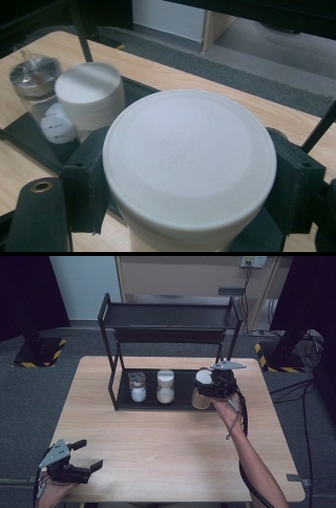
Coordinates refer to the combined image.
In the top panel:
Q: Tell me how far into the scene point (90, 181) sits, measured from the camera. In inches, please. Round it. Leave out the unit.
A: 3
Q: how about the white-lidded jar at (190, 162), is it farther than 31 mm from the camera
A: Yep.
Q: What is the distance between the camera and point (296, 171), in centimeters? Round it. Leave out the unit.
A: 7
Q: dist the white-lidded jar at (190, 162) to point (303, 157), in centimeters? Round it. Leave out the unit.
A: 4
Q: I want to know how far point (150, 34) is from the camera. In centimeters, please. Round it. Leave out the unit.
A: 187
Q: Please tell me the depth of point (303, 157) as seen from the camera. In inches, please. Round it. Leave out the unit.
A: 3
